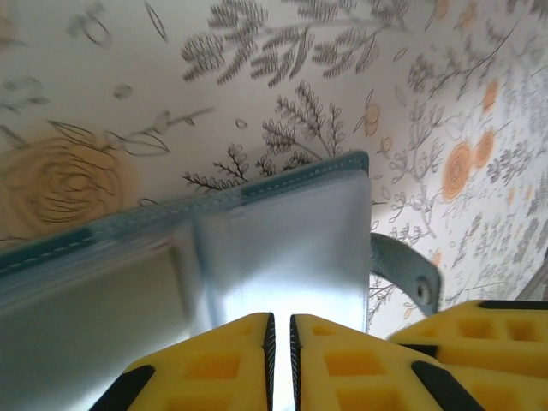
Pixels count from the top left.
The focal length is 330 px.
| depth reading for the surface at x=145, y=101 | 9 cm |
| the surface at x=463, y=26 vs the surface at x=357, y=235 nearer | The surface at x=357, y=235 |
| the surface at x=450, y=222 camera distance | 24 cm |
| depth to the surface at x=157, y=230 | 9 cm |
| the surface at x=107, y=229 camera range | 9 cm |
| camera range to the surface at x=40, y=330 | 8 cm |
